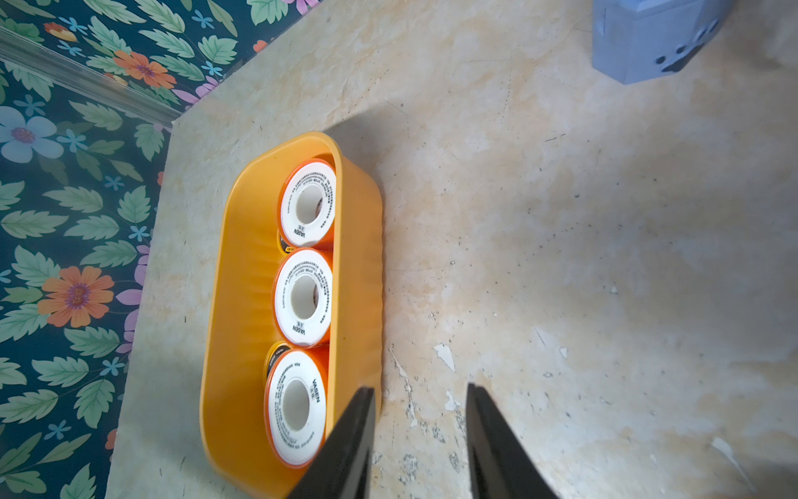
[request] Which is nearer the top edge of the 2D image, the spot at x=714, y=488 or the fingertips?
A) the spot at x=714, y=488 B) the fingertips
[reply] B
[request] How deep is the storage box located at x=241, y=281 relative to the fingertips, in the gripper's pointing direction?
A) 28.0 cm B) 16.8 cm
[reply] B
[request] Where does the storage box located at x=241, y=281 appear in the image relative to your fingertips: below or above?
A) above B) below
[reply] A
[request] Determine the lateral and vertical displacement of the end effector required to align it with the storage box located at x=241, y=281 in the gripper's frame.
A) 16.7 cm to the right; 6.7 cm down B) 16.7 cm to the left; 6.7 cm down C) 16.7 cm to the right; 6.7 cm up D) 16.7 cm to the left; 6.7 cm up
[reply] B
